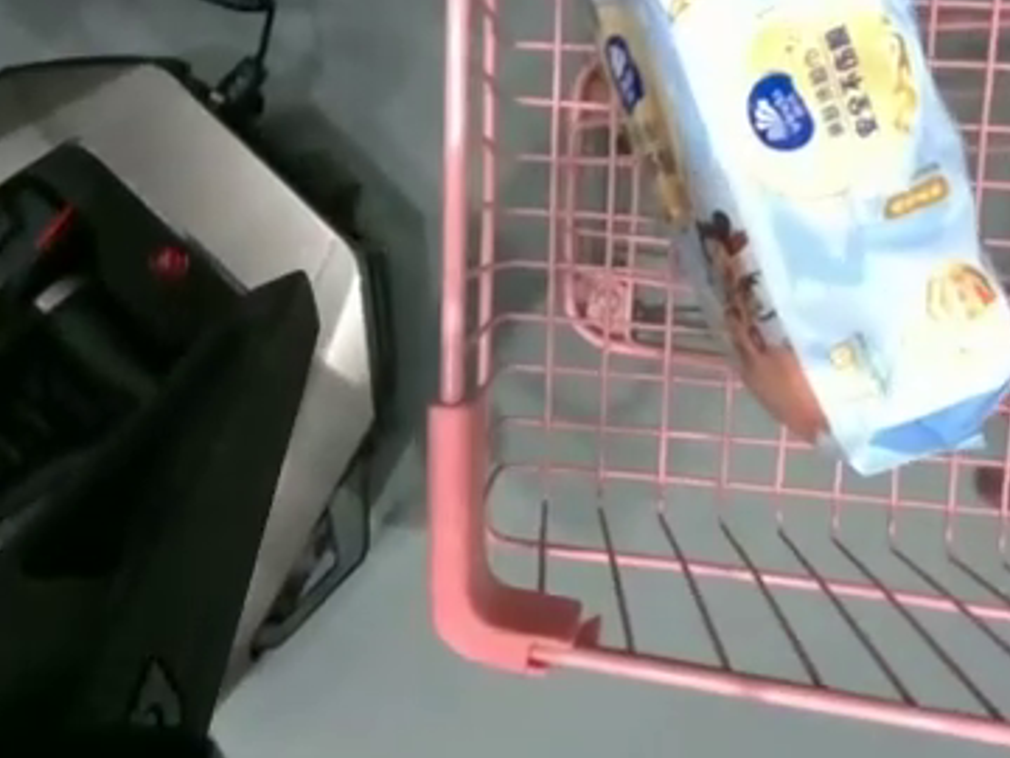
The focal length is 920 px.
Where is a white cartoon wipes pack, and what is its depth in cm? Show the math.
Location: (798, 138)
Endpoints: (659, 179), (935, 84)
Apparent span = √((935 - 659)² + (179 - 84)²) = 292 px
Real span ≈ 9.6 cm
Depth = focal length · real span / apparent span = 920 · 9.6 / 292 = 30.2 cm
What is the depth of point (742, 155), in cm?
29.1
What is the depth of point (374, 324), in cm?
83.9
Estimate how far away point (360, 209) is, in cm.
98.3
